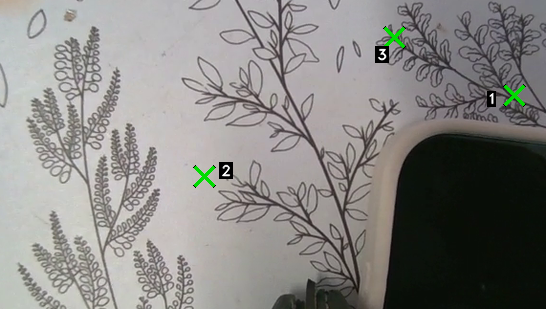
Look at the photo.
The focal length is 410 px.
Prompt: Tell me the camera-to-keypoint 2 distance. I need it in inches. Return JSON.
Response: {"answer_in": 3.7}

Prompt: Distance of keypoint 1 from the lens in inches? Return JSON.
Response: {"answer_in": 3.7}

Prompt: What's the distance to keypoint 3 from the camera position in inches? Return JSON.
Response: {"answer_in": 3.7}

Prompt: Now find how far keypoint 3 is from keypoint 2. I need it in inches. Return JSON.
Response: {"answer_in": 2.1}

